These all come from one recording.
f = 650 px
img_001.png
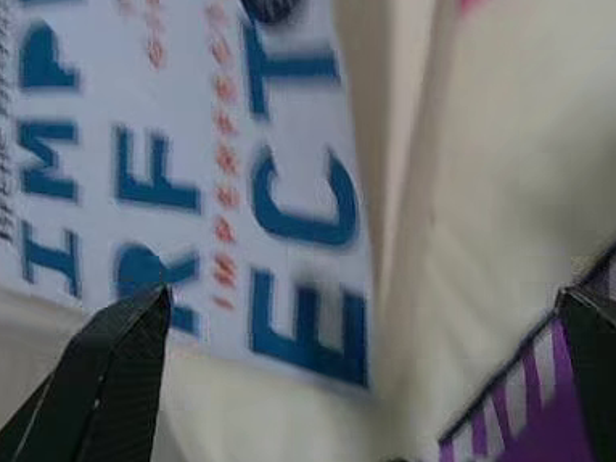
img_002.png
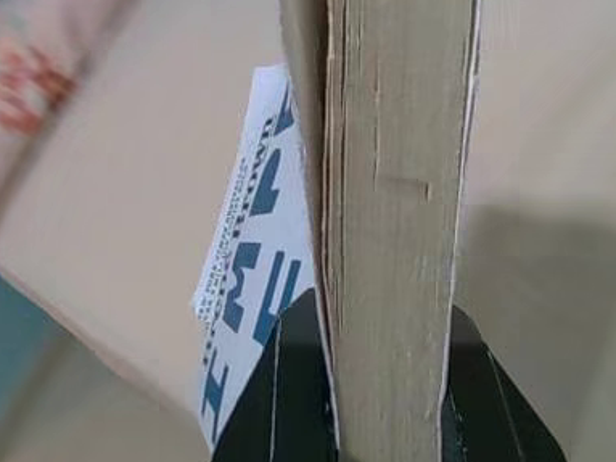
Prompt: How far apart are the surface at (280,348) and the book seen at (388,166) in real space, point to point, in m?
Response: 0.030 meters.

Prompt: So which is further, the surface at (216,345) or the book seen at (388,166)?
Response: The surface at (216,345).

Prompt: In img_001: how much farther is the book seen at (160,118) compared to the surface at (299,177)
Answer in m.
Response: 0.029 meters.

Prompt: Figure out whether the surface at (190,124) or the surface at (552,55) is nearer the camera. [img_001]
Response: The surface at (552,55).

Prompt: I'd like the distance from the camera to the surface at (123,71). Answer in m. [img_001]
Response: 0.205 meters.

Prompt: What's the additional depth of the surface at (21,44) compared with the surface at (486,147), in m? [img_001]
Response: 0.081 meters.

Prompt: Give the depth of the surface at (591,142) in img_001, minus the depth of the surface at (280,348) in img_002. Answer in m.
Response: 0.061 meters.

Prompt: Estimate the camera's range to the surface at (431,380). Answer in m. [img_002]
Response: 0.066 meters.

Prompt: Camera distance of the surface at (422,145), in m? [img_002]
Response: 0.064 meters.

